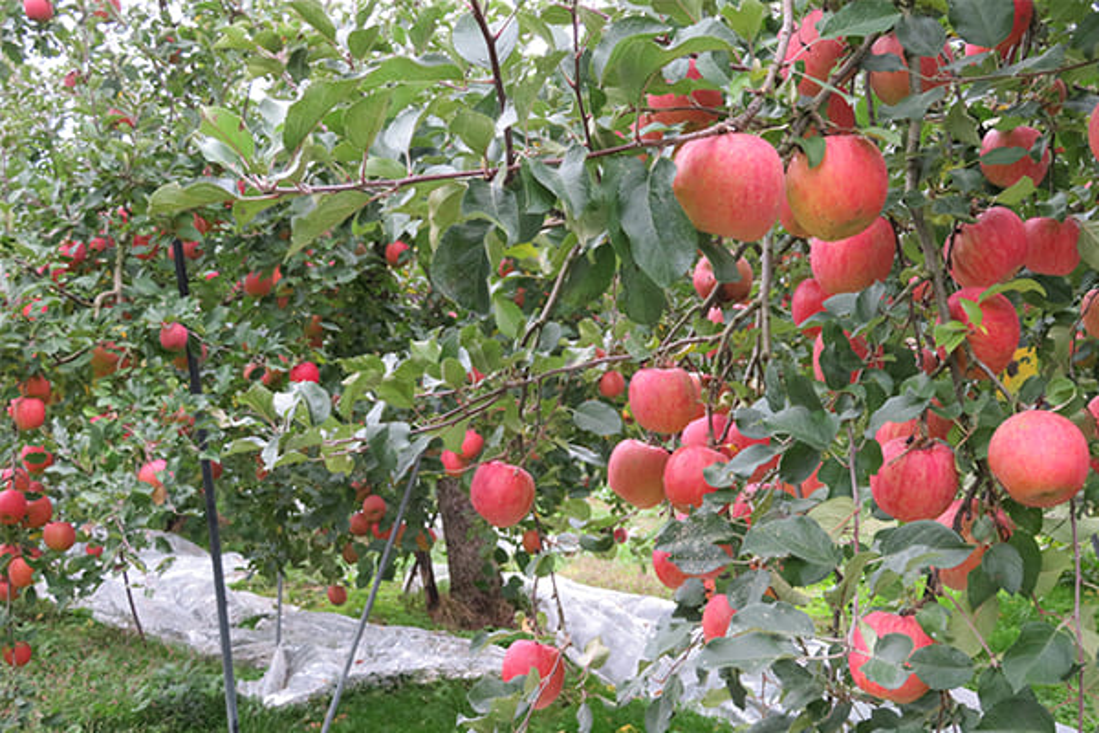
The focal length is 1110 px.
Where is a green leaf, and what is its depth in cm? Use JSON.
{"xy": [656, 224], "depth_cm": 74.6}
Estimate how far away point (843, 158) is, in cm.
79.8
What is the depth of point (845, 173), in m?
0.796
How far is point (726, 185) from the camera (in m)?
0.759
